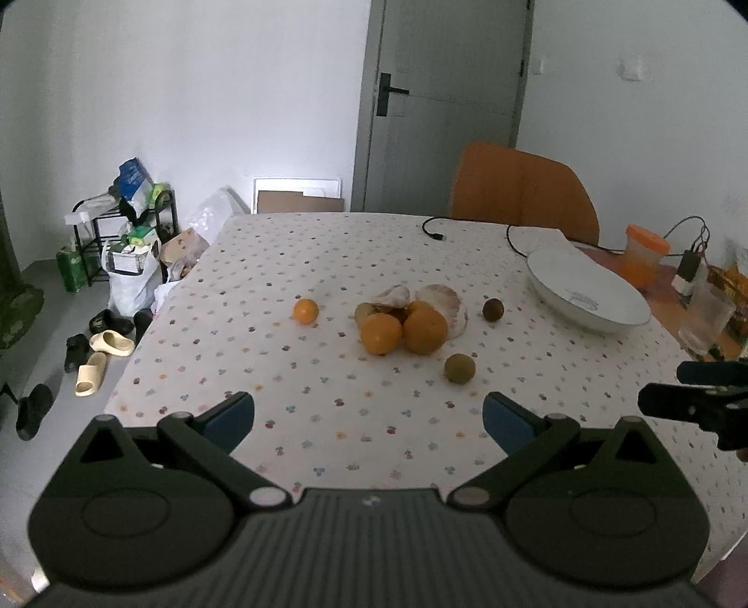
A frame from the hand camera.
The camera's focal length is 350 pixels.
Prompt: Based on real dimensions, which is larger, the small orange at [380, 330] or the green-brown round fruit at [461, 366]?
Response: small orange

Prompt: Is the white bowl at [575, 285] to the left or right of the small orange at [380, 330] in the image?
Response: right

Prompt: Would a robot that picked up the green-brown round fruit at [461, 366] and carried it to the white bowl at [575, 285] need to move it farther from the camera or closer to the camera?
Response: farther

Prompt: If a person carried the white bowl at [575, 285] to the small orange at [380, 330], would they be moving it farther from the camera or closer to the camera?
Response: closer

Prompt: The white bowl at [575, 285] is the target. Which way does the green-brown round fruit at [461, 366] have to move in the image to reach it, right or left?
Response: right

